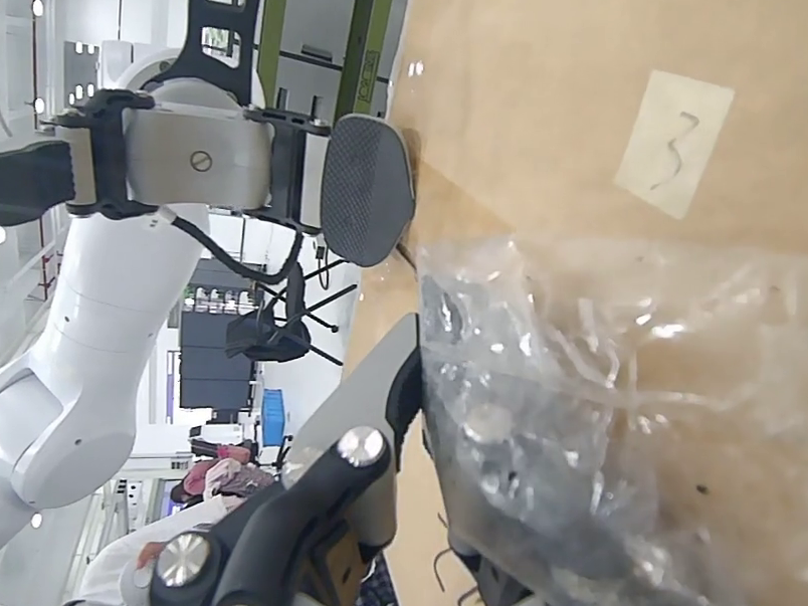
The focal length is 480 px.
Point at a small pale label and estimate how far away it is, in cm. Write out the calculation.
Position in the image: (682, 113)
Opposite edges: (648, 202), (695, 79)
Size in pixels = √((695 - 648)² + (202 - 79)²) = 132 px
Real size ≈ 2.0 cm
Depth = focal length × real size / size in pixels = 480 × 2.0 / 132 = 7.3 cm
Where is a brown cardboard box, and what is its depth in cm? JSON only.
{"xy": [803, 28], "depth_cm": 5.7}
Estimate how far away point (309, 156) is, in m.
0.194
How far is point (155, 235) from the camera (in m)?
0.326
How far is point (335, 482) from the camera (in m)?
0.079
